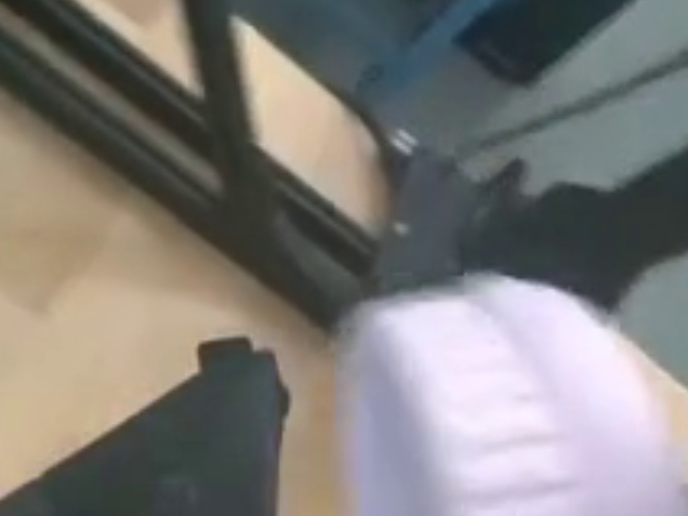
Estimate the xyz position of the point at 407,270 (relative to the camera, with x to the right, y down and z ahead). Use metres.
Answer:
(0.042, 0.008, 0.676)

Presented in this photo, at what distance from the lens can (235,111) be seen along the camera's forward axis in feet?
1.855

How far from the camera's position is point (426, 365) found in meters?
0.121

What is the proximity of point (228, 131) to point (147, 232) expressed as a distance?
7.5 cm

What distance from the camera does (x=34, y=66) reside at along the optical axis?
23.21 inches

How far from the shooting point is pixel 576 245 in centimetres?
54.7

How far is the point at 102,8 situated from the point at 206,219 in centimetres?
15.9

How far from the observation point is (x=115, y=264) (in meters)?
0.572

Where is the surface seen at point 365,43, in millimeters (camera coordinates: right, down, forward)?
(50, -467, 2277)

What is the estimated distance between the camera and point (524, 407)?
0.381ft

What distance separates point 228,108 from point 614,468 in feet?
1.549

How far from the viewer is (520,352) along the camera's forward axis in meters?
0.120

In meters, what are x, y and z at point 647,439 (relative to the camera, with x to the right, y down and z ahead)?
(0.033, 0.020, 0.113)

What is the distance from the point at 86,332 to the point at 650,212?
0.287m

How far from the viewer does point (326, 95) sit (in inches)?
30.31

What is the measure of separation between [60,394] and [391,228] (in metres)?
0.265

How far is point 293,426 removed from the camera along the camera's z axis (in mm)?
592
